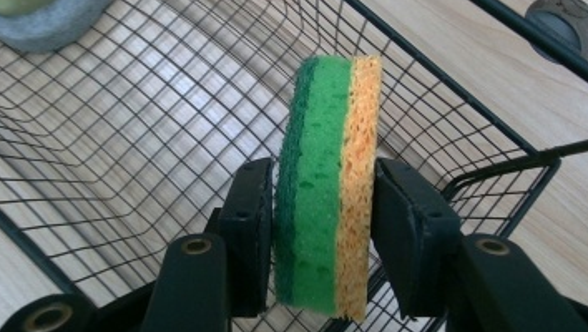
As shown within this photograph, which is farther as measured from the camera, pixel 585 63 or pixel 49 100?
pixel 49 100

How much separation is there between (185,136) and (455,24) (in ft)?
0.58

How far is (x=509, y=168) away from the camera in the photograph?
14.9 centimetres

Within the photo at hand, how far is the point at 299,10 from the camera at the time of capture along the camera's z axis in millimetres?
214

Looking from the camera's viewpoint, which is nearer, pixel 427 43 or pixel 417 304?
pixel 417 304

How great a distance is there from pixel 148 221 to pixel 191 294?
150mm

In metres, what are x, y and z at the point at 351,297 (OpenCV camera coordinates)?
(0.014, 0.033, 0.089)

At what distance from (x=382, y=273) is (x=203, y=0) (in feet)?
0.63

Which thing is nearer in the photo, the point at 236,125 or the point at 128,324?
the point at 128,324

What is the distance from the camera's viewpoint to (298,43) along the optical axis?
0.710 ft

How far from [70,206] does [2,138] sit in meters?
0.06

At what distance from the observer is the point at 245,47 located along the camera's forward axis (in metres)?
0.21

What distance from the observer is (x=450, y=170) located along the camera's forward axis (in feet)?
0.67

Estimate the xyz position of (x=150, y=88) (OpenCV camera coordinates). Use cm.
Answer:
(-8.4, -4.5, 21.0)

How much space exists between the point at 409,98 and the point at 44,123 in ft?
0.69

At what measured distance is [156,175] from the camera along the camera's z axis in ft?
0.66

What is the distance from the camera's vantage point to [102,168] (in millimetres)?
200

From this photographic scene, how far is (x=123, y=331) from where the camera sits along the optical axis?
64 mm

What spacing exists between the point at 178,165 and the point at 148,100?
43 mm

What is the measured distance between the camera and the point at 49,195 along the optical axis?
0.652 feet

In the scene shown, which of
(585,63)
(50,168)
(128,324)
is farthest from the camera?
(50,168)

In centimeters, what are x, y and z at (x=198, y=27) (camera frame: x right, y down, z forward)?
(-5.8, -8.4, 21.7)

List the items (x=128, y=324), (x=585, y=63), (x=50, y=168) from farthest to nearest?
1. (x=50, y=168)
2. (x=585, y=63)
3. (x=128, y=324)
